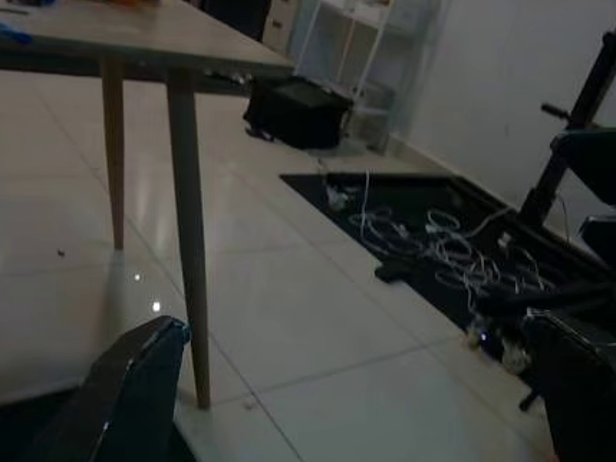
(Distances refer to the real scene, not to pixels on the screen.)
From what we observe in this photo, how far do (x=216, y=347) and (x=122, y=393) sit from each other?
49.80 inches

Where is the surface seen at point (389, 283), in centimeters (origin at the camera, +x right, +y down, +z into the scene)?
(25.0, 15.9, 176.4)

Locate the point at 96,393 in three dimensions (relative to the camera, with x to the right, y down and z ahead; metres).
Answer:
(-0.029, 0.022, 0.080)

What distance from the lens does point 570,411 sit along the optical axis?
0.091 metres

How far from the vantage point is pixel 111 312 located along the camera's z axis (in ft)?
4.430

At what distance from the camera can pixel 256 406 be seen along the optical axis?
1178 millimetres

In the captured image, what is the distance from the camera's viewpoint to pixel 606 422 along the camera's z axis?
3.17 inches

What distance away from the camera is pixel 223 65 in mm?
828

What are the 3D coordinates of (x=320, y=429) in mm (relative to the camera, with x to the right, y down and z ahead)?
(27, 403, 1166)

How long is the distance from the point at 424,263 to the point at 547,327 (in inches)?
73.21

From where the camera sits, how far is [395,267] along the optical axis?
6.021 feet

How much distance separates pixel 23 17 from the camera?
29.35 inches

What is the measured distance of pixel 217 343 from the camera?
1324 millimetres

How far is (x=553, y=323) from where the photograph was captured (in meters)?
0.104
